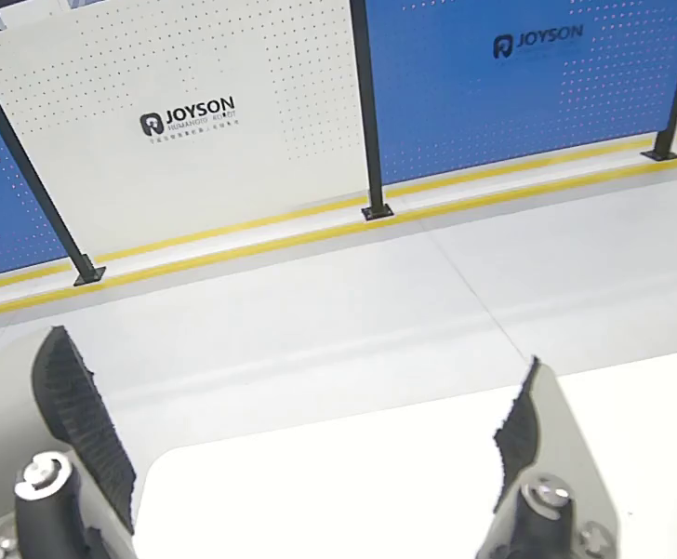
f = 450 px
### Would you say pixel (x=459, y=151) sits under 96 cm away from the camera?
no

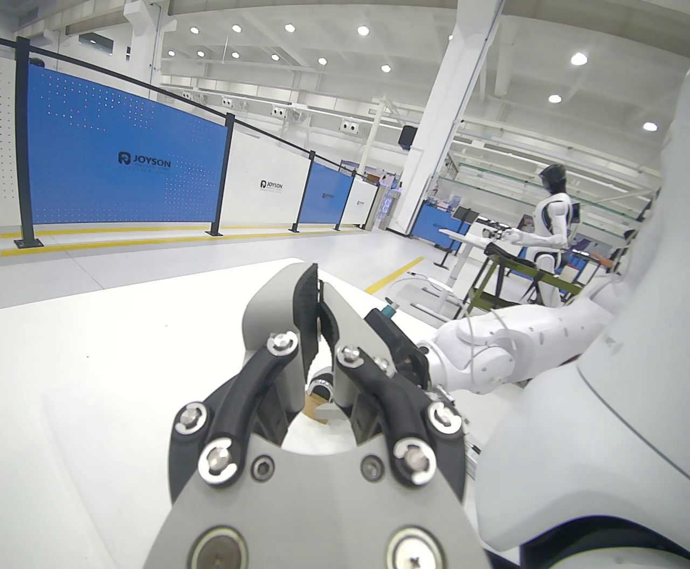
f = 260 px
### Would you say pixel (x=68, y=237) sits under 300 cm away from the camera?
yes

